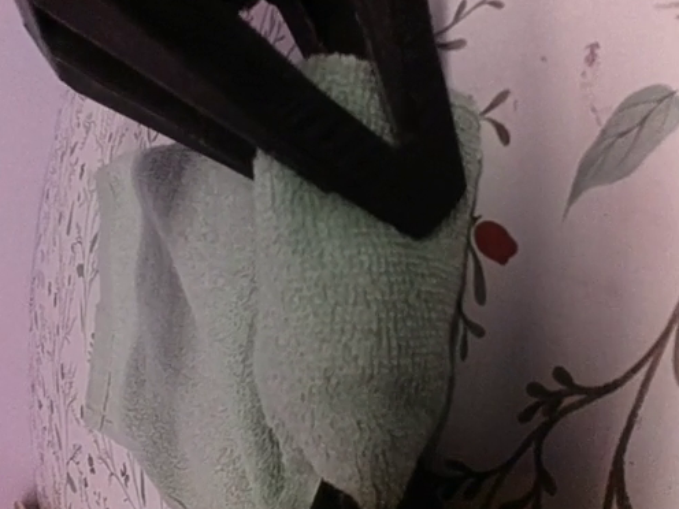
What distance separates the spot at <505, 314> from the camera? 8.7 cm.
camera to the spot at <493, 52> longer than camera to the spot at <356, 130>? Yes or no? Yes.
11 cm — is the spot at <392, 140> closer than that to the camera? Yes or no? Yes.
